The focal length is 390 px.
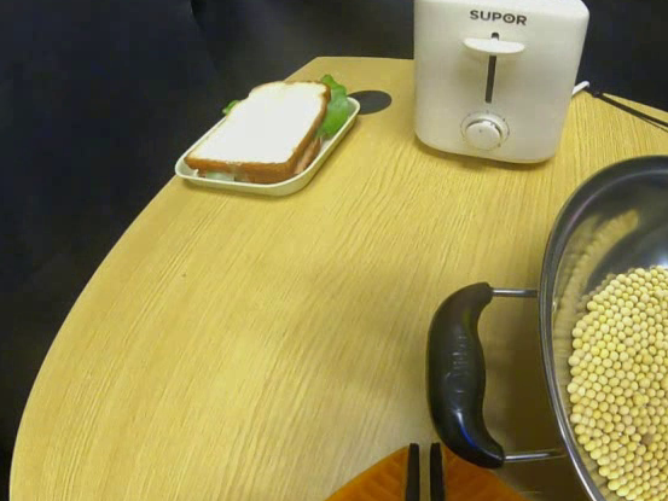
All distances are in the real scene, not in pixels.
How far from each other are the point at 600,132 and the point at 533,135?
0.138 metres

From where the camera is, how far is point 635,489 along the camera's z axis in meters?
0.107

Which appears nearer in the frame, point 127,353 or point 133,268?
point 127,353

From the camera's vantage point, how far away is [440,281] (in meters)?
0.216

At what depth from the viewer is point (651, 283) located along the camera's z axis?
183 mm

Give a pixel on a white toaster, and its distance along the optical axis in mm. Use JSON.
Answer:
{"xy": [499, 65], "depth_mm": 206}

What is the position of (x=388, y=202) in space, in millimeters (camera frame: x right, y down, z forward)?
(37, -39, 267)

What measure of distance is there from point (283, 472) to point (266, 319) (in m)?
0.097

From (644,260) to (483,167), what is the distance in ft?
0.477

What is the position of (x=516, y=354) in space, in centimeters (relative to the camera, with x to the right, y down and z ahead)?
(9.4, 6.2, 17.9)

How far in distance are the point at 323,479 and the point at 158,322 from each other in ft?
0.494

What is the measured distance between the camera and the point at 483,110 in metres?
0.238

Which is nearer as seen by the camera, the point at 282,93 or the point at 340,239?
the point at 340,239

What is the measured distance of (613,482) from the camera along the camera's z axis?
115mm

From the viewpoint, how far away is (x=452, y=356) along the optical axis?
0.122 meters

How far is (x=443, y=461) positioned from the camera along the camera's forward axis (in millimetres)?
115

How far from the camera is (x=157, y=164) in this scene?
0.567 m

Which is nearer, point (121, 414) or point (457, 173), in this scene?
point (121, 414)

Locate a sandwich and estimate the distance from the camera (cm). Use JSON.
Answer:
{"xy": [269, 138], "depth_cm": 28.8}
